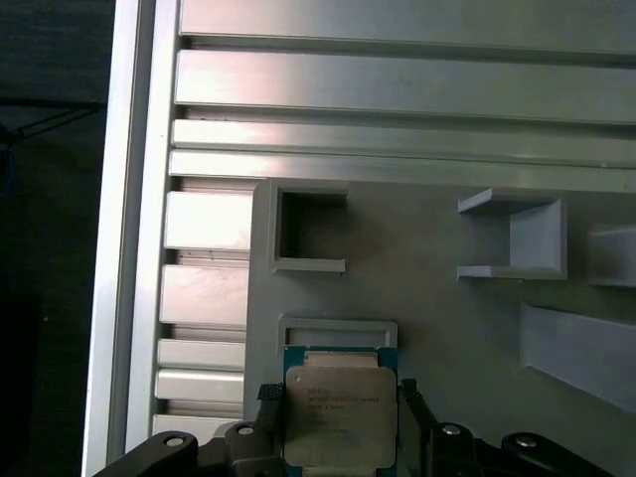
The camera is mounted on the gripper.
the depth at the cpu at 340,422?
Estimated at 148mm.

the depth at point 87,354?
Estimated at 1054mm.

the depth at point 427,168?
Estimated at 215mm.

the depth at point 528,192?
Estimated at 168mm.

the depth at point 358,383?
Estimated at 149mm.

